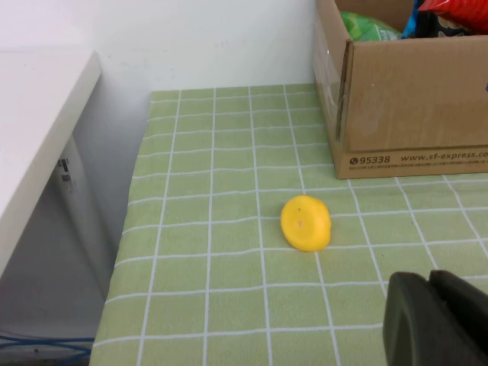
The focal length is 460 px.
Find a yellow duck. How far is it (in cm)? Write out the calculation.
Position in the image: (305, 223)
Endpoints: (305, 195), (305, 251)
Apparent size = 251 - 195 = 56 px
Actual size ~ 4.5 cm
Distance from the camera = focal length * actual size / apparent size = 460 * 4.5 / 56 = 37.0 cm
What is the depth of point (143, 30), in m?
0.54
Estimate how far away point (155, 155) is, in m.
0.49
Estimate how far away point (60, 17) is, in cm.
53.5
